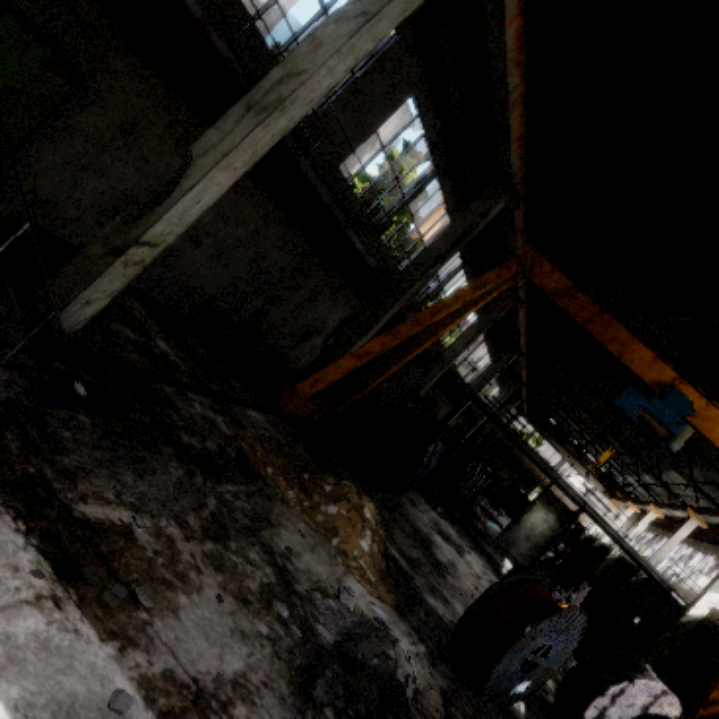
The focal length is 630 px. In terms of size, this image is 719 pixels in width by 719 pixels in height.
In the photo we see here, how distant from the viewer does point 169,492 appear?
724 cm

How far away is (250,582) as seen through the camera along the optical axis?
6.96 meters

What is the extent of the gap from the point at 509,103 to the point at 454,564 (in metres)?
11.5

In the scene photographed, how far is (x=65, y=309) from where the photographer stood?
811 centimetres

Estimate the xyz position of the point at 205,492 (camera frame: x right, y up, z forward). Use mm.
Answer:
(-1811, -1603, 7974)

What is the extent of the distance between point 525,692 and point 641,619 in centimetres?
2905

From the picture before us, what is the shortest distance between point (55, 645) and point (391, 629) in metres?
5.75

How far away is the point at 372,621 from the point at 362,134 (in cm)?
1077

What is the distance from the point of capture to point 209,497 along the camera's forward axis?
7920 millimetres

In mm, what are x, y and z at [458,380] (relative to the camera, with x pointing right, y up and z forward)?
(4203, -831, 25572)

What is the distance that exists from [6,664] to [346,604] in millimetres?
5053

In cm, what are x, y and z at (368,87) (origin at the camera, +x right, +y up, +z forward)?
(27, 594, 1370)

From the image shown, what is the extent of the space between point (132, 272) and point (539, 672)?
8496mm

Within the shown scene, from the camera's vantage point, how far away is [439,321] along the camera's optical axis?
1561cm

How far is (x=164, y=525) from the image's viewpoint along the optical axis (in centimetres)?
655

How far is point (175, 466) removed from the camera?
26.0ft

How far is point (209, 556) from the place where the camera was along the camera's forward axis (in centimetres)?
673

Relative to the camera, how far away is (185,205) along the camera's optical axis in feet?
26.7
